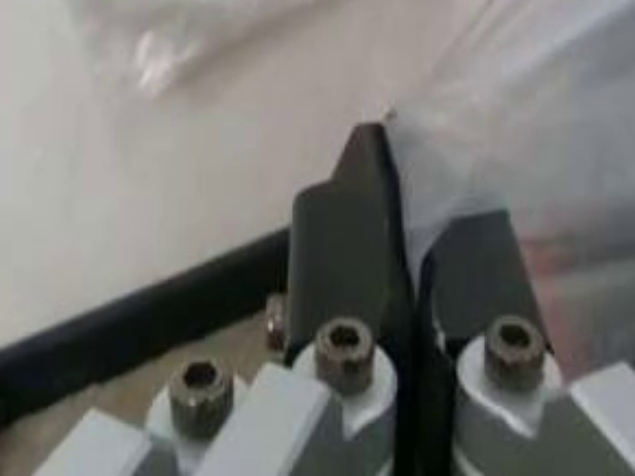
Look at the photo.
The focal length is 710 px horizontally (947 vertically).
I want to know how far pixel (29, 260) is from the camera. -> 45.1 centimetres
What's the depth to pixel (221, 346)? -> 52.7 centimetres
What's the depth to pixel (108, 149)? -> 43.2 centimetres
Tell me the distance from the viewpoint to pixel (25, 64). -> 38.3 centimetres
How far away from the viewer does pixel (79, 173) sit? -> 43.3 centimetres
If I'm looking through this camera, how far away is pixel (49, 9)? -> 37.1 centimetres
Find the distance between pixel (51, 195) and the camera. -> 43.2 centimetres
